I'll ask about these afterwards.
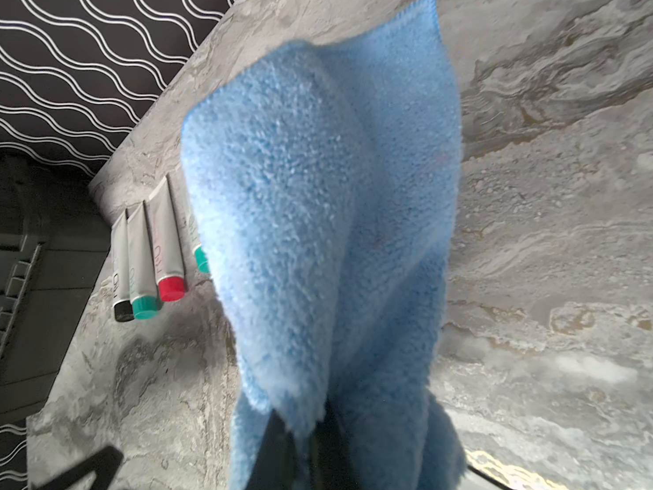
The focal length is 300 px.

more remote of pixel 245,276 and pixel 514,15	Pixel 514,15
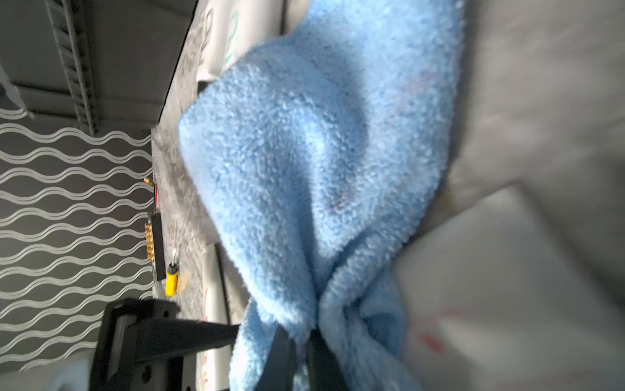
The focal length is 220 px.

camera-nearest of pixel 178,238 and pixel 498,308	Pixel 498,308
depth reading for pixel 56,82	11.5 inches
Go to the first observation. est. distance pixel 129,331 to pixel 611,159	21.6 inches
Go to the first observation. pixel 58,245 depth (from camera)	15.6 inches
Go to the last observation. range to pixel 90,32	9.1 inches
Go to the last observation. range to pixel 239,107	3.2 inches
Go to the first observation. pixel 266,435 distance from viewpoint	2.9 inches
